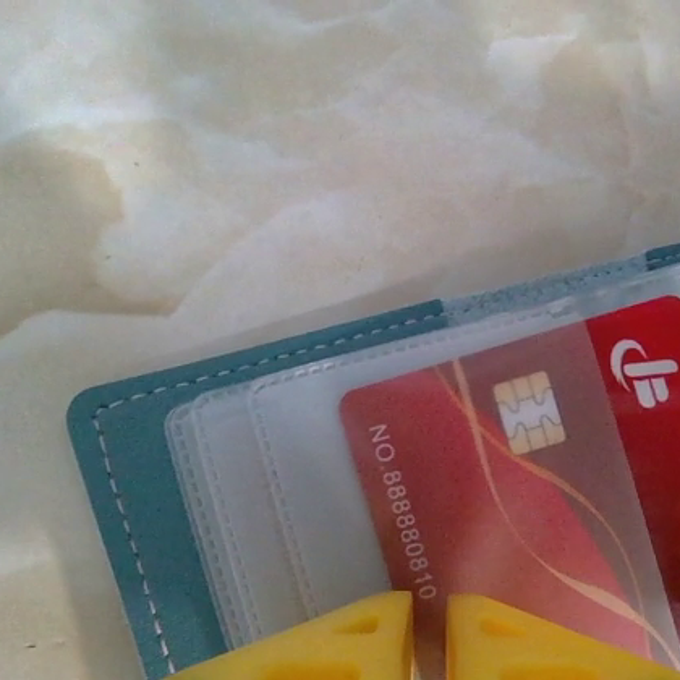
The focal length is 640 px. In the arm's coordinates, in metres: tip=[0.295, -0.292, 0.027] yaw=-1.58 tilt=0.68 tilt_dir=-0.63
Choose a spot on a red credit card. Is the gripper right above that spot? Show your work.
Red credit card: at (523, 465)
Spot straight below the gripper: (396, 606)
Error right in the image: about 0.012 m
Error up in the image: about 0.023 m
Image right, in the arm's axes = (cos(yaw), sin(yaw)) = (cos(-1.58), sin(-1.58)) = (-0.009, -1.000)
Image up, in the arm's axes = (-sin(yaw), cos(yaw)) = (1.000, -0.009)
Move = error right * image right + error up * image up = 0.012 * (-0.009, -1.000) + 0.023 * (1.000, -0.009) = (0.023, -0.012) m
New position = tip + move = (0.295, -0.292) + (0.023, -0.012) = (0.318, -0.304) m
Distance to move = sqrt(0.023^2 + (-0.012)^2) = 0.026 m
Lined up (within 0.02 m)? 0.026 >= 0.02, so no
